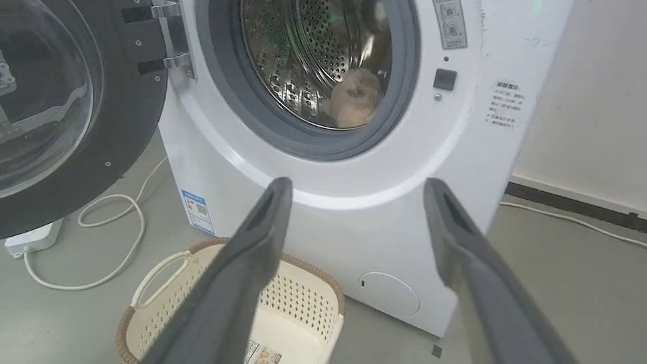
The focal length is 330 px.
### Measure the straight-line distance from the machine at x=358, y=225 to the point at x=514, y=236. In cm, please. Tell me briefly.
A string stretched from the machine at x=358, y=225 to the point at x=514, y=236 would measure 53.4 centimeters.

### Camera distance of the point at x=637, y=238, in cm? Tell me briefly.
Relative to the camera, the point at x=637, y=238 sits at a depth of 78.2 centimeters.

### Find the distance between the point at x=142, y=18 and the camera. In cm, please. Tell me briefly.
The range from the camera to the point at x=142, y=18 is 47.0 centimeters.

### What's the distance to the machine at x=358, y=225 from the camera position, in cm? Tell me briefly.
From the viewpoint of this photo, the machine at x=358, y=225 is 52.6 centimeters away.

### Estimate the distance that separates the point at x=461, y=97 and the point at x=355, y=275. In cm, please. Tell me briefly.
The estimated distance from the point at x=355, y=275 to the point at x=461, y=97 is 37.7 centimeters.

### More than 60 centimeters between the camera and the point at x=461, y=97? Return a boolean.
false

